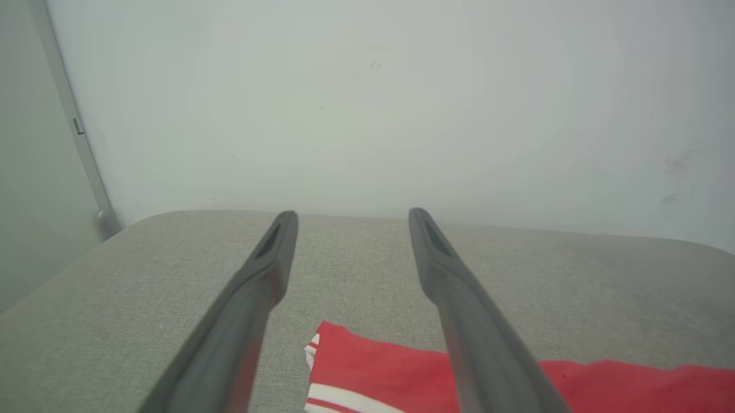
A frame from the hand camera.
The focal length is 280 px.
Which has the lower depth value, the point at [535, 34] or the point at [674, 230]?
the point at [535, 34]
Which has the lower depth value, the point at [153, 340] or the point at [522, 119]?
the point at [153, 340]
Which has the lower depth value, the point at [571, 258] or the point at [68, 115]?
the point at [571, 258]
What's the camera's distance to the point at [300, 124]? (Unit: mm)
617mm
